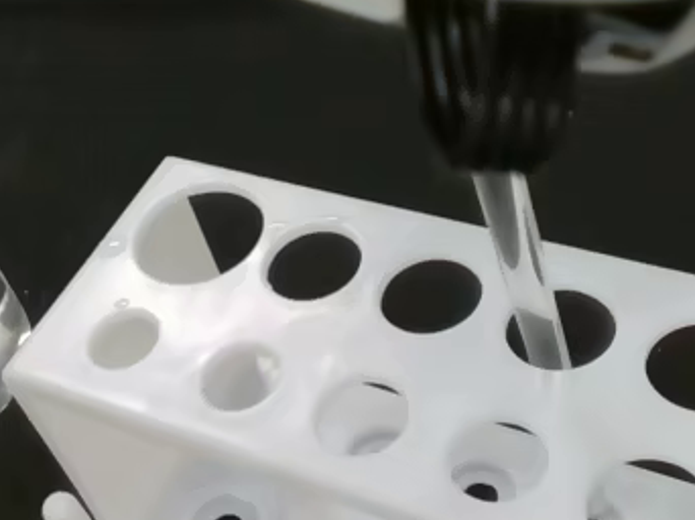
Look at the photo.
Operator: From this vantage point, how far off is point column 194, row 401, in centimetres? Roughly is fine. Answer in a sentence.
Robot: The distance between the lens and point column 194, row 401 is 25 centimetres.
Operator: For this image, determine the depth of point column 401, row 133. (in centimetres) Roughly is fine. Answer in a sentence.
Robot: Along the camera's viewing axis, point column 401, row 133 is 43 centimetres out.
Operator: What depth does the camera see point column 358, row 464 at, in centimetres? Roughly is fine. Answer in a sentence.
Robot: From the viewpoint of this photo, point column 358, row 464 is 24 centimetres away.
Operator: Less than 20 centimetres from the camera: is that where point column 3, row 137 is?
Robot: Nope
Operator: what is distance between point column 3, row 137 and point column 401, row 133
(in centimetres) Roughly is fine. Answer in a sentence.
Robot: Point column 3, row 137 and point column 401, row 133 sit about 15 centimetres from each other.
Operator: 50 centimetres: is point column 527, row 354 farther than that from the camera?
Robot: Nope
